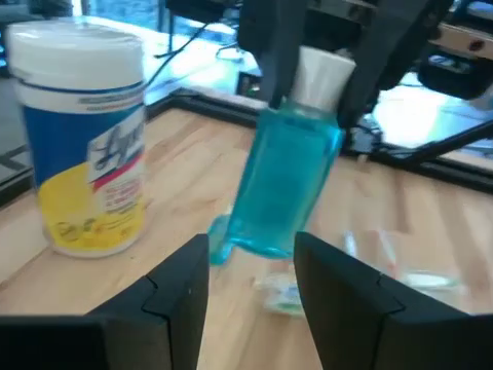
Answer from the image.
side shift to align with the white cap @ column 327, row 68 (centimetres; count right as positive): 2.6
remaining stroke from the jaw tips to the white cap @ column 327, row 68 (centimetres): 3.0
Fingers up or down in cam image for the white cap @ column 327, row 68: up
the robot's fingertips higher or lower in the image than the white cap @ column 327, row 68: lower
